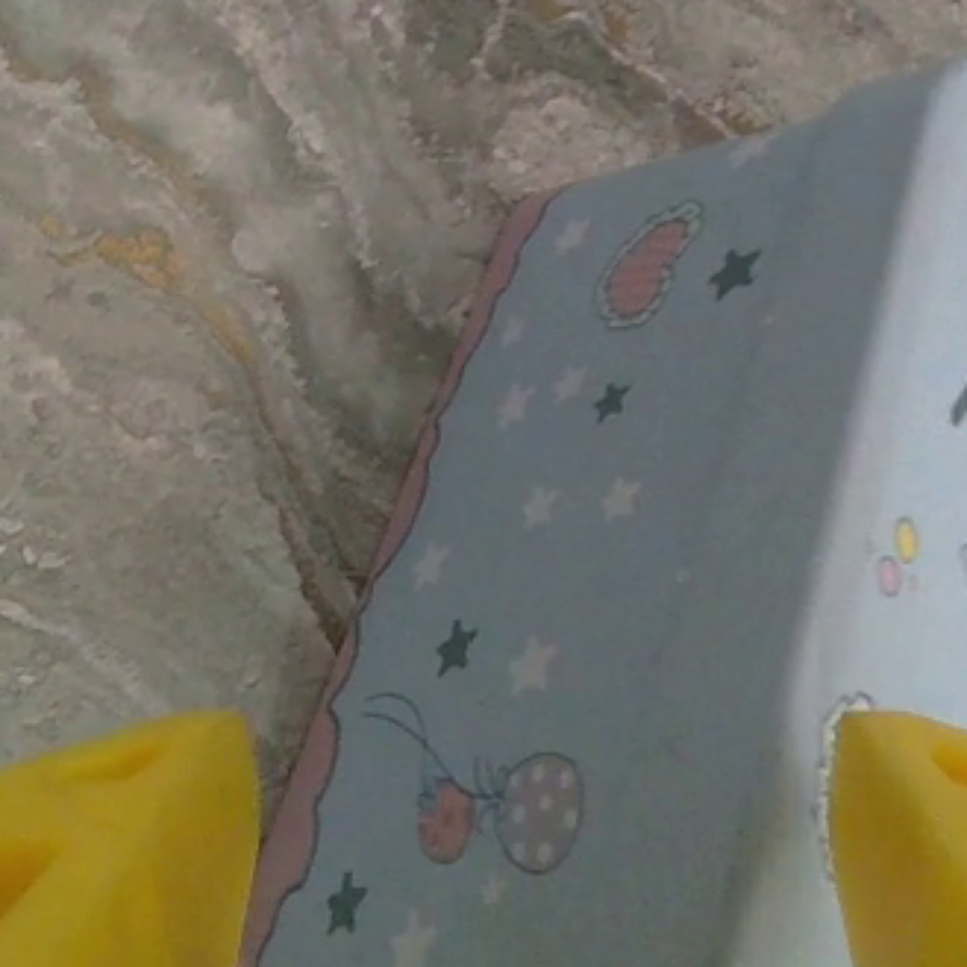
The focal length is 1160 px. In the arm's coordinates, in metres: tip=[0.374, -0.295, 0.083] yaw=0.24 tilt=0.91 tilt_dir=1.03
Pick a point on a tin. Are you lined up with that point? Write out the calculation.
Tin: pixel (806, 606)
Going straight down, the gripper lands at: (184, 677)
Offset right in the picture ≈ 0.023 m
Offset up in the picture ≈ 0.013 m
Picture right, in the arm's axes = (cos(yaw), sin(yaw)) = (cos(0.24), sin(0.24)) = (0.971, 0.238)
Picture up, in the arm's axes = (-sin(yaw), cos(yaw)) = (-0.238, 0.971)
Move = offset right × picture right + offset up × picture up = 0.023 × (0.971, 0.238) + 0.013 × (-0.238, 0.971) = (0.019, 0.018) m
Target = tip + move = (0.374, -0.295) + (0.019, 0.018) = (0.393, -0.277) m
Length of the move = √(0.019² + 0.018²) = 0.026 m
Lined up (within 0.02 m)? 0.026 ≥ 0.02, so no
